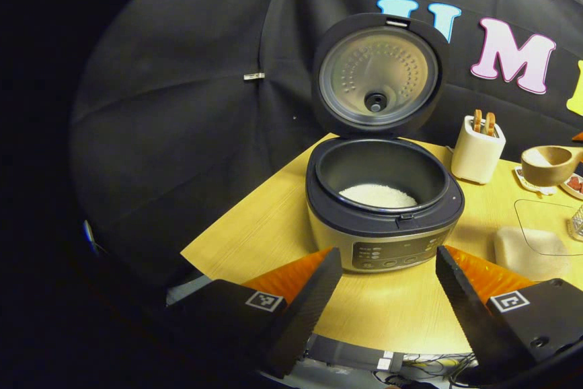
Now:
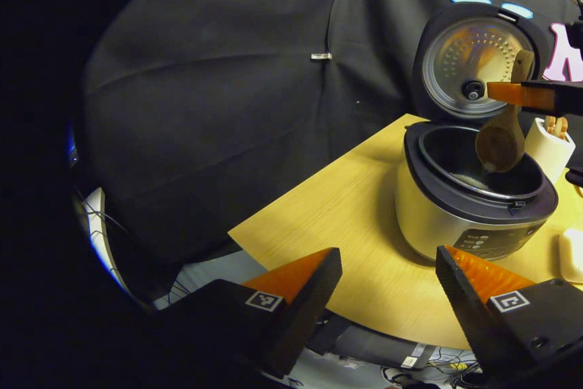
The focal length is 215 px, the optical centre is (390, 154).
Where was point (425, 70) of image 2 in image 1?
[323, 87]
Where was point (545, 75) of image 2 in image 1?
[475, 72]
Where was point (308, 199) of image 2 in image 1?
[241, 220]
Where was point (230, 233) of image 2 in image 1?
[182, 253]
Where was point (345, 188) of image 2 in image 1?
[273, 207]
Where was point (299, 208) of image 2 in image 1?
[234, 228]
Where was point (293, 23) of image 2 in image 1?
[226, 46]
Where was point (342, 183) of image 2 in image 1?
[271, 202]
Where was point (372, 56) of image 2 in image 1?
[302, 71]
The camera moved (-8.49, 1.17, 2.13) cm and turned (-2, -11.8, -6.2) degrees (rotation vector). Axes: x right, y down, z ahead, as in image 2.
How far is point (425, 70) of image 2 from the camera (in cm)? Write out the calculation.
Match in image 1: (323, 87)
Lens distortion: too large to triangulate
Depth ≈ 32.0 cm
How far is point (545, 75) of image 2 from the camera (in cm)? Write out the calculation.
Match in image 1: (475, 72)
Lens distortion: too large to triangulate
Depth ≈ 61.0 cm
